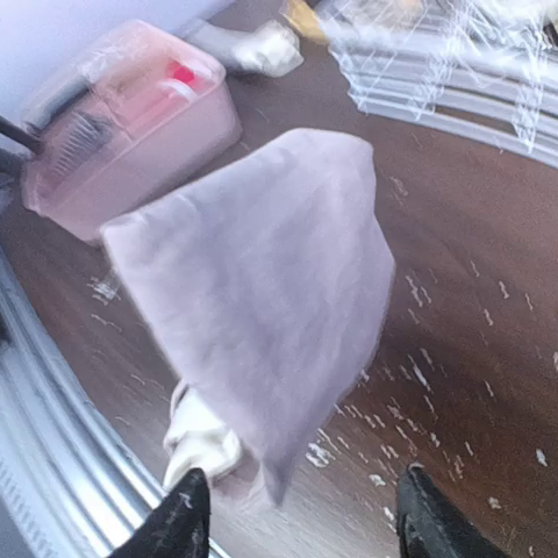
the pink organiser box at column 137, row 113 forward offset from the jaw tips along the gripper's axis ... 33 centimeters
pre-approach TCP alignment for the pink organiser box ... 16 centimeters to the left, 10 centimeters up
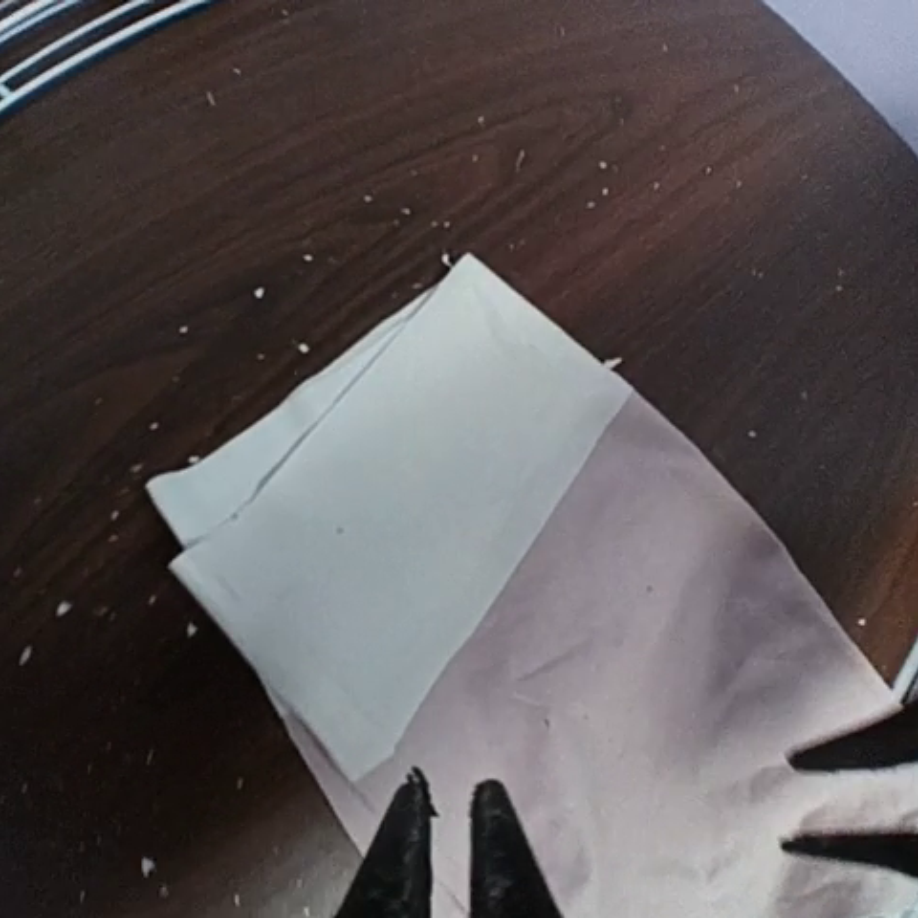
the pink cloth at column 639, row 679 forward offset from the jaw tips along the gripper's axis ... 9 centimeters
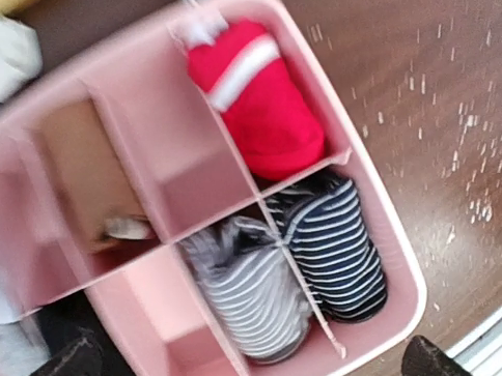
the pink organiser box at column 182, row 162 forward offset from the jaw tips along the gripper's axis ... 18 centimeters
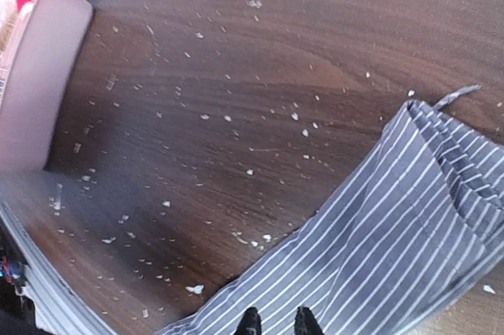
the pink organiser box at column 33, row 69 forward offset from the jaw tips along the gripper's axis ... 19 centimeters
